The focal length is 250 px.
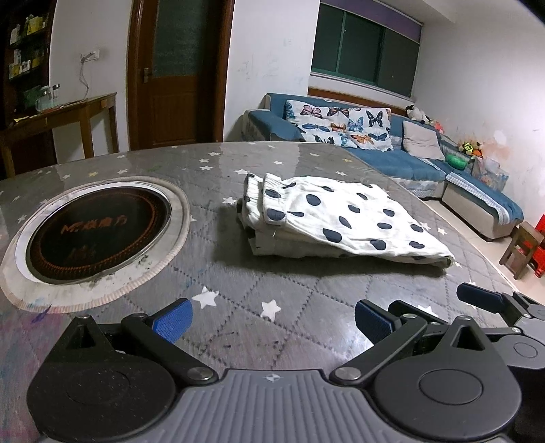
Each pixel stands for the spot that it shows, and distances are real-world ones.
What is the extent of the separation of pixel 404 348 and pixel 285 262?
0.202 m

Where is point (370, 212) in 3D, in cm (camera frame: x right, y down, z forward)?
(13.4, -3.8, 33.6)

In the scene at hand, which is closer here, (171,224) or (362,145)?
(171,224)

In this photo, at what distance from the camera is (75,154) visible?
1.695m

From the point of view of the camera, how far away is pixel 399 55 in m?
2.526

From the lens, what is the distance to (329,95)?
2.412 m

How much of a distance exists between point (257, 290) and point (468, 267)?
12.31 inches

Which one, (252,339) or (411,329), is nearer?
(411,329)

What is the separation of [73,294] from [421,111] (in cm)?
343.7

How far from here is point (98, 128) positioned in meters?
1.665

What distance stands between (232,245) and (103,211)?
8.79 inches

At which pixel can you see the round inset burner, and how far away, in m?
(95, 232), 0.281 m

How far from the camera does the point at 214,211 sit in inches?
13.43

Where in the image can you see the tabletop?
[238,279]

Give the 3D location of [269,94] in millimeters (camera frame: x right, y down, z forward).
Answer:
(-38, -1269, 1956)

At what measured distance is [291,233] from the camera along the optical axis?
0.817 feet

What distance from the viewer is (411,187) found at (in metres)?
1.963

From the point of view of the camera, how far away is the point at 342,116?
2.060 metres

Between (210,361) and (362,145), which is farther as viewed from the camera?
(362,145)
